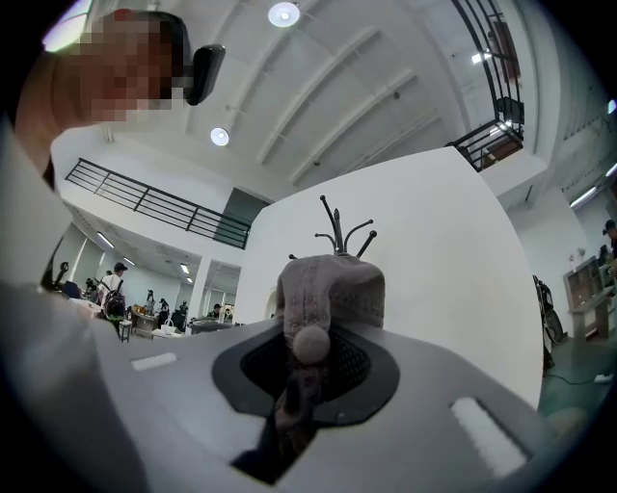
Could you work out the distance between the point at [271, 305] and the point at [431, 288]?
(A) 1.53 m
(B) 2.44 m
(C) 3.90 m
A
What's the camera's distance to the point at [358, 135]?
(A) 1.91 m
(B) 3.75 m
B
Estimate the distance that separates the point at [320, 151] and the point at [358, 135].
(A) 2.49 m
(B) 1.33 m
B
Give the depth of the point at [248, 195] relative to the camera.
(A) 2.22 m
(B) 4.77 m
B
the depth at the point at [431, 288]?
(A) 0.96 m
(B) 0.48 m
B
the camera and the point at [401, 121] less than 5.6 m apart?
(A) No
(B) Yes
B
How far is the point at [208, 187] away from the point at [248, 195]?
(A) 1.35 m
(B) 0.71 m
A
